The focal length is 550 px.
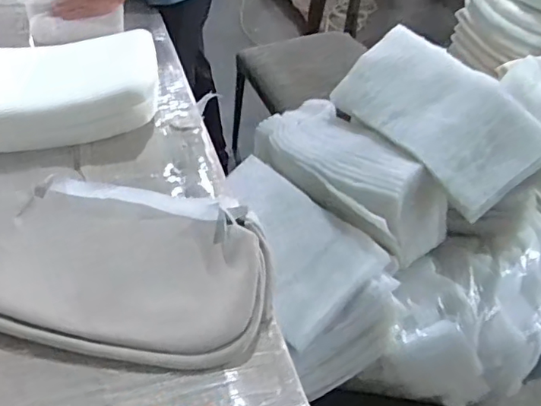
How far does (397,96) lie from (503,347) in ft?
2.179

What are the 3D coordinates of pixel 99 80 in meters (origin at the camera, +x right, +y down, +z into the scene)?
(-0.310, -0.222, 0.981)

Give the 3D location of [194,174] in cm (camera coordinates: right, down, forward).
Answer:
(-13.8, -5.2, 98.6)

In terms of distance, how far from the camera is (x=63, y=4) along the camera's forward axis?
1226 mm

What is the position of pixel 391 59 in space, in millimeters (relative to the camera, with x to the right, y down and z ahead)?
(293, -347, 1338)

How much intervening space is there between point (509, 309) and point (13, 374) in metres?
1.126

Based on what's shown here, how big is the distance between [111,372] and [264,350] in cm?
20.7

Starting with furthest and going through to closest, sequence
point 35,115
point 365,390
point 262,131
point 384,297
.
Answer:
point 262,131, point 365,390, point 384,297, point 35,115

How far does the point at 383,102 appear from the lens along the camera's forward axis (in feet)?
4.372

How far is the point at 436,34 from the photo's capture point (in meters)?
2.431

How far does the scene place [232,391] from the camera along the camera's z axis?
714mm

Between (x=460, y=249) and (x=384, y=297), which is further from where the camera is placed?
(x=460, y=249)

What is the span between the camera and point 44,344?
0.737 meters

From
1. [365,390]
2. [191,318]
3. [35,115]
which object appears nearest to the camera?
[191,318]

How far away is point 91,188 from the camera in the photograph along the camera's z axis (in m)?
0.895

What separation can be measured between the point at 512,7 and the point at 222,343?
1.810 m

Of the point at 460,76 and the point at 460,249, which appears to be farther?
the point at 460,249

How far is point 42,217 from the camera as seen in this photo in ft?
2.803

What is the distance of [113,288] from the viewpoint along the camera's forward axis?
794 millimetres

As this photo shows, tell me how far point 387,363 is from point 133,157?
0.767 meters

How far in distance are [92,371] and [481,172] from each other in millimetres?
929

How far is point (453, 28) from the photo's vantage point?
2342 millimetres

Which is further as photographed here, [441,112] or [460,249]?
[460,249]
